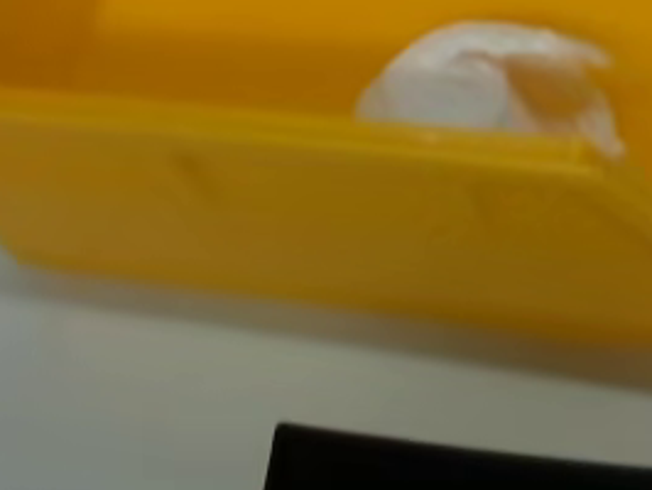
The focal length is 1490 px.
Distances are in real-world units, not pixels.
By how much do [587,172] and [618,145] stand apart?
5.34 inches

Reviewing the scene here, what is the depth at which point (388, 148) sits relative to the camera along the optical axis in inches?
10.67

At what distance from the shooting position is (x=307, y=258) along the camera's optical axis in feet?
1.16

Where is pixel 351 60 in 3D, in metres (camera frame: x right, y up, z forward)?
(0.007, 0.051, 0.423)

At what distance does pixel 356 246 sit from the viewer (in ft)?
1.10

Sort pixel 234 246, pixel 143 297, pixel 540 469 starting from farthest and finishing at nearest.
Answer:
pixel 143 297
pixel 234 246
pixel 540 469

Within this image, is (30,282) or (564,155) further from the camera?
(30,282)

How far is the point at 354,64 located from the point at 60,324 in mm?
109

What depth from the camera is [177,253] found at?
1.228 feet

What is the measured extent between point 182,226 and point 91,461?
8.0 centimetres

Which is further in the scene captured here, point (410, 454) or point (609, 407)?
point (609, 407)

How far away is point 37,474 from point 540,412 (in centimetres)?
13.4

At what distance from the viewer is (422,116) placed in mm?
365

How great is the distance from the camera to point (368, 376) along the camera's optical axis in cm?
38.4

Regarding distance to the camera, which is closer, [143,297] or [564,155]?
[564,155]

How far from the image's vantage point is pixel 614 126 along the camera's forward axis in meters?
0.39

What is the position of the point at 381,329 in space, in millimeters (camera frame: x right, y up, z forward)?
(14, -22, 389)

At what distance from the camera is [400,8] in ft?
1.40

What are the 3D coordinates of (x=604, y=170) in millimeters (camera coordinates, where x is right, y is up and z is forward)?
(47, 13, 261)

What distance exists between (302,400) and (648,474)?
15.0 centimetres

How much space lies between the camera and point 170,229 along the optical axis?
35.4 cm

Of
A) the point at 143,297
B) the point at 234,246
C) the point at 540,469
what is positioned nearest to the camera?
the point at 540,469

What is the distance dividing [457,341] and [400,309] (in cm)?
1.7
